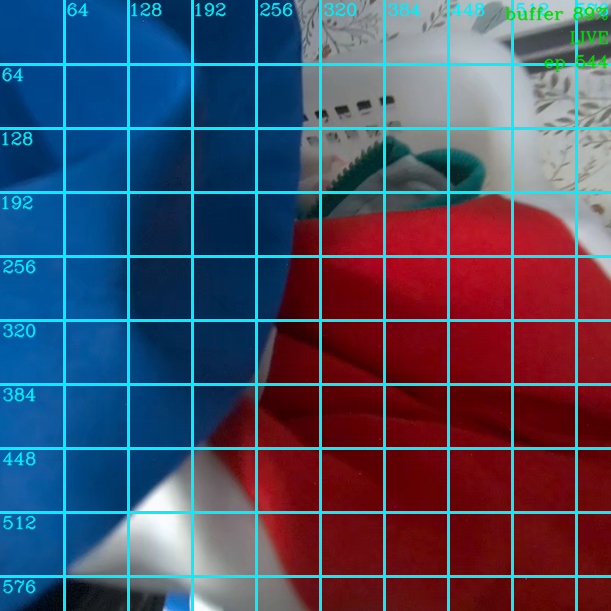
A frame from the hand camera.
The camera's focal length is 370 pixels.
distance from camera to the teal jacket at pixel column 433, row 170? about 14.1cm
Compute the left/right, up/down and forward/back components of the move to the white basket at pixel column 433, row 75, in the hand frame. 4.3cm right, 9.2cm up and 9.6cm forward
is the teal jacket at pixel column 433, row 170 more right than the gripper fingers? yes
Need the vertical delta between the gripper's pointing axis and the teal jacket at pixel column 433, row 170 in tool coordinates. 6.1cm up
